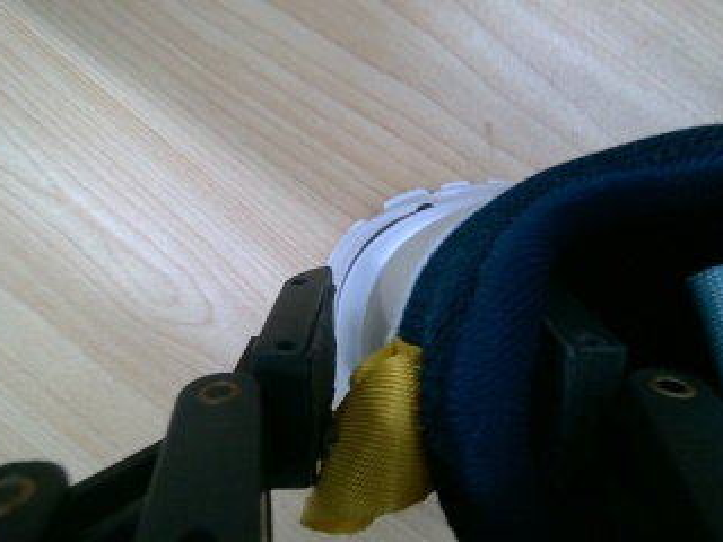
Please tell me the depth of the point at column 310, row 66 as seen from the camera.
~15.7 cm
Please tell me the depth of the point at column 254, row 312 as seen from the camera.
~16.2 cm
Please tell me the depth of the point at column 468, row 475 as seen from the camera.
~6.5 cm
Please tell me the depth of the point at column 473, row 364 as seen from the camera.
~6.7 cm
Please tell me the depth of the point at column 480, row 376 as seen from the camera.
~6.7 cm
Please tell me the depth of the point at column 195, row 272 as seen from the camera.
~16.4 cm
